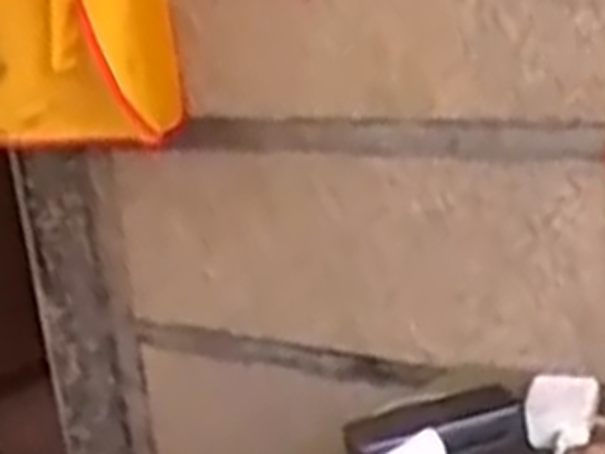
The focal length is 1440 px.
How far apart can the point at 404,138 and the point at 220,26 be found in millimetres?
206

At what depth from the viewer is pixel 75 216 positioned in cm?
164.2

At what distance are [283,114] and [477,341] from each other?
281 mm

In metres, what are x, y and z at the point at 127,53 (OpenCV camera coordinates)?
(-0.168, -0.167, 1.406)

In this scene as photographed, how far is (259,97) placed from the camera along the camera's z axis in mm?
1374

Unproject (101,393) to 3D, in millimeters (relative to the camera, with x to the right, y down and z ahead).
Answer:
(-243, 202, 1752)

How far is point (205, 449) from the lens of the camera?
165.8 cm

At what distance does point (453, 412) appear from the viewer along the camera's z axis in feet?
3.478

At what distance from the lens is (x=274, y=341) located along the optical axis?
1.487 meters

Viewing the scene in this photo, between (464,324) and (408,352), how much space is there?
0.067 m

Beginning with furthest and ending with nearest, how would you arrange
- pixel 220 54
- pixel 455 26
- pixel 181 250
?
pixel 181 250
pixel 220 54
pixel 455 26

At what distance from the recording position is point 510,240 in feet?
4.170

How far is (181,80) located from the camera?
1.412m

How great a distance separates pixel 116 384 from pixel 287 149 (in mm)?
495

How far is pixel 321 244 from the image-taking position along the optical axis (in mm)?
1366

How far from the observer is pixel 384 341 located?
4.495 ft

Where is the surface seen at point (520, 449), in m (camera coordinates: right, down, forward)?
(0.157, 0.160, 1.029)

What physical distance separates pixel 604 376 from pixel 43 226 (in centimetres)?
74.9

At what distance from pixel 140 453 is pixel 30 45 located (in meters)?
0.534

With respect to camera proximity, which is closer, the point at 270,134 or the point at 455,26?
the point at 455,26

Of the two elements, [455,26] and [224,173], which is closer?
[455,26]

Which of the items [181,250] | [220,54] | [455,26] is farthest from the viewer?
[181,250]
